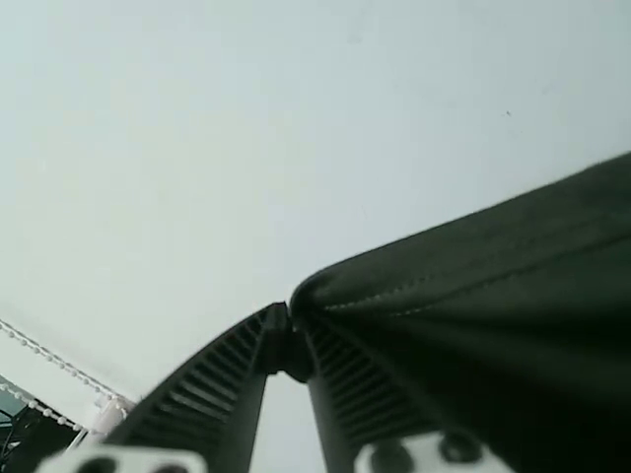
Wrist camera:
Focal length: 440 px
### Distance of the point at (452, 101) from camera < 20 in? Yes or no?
yes

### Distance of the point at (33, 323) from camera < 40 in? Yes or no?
yes

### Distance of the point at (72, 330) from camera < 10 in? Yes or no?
no

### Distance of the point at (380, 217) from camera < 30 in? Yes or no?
yes

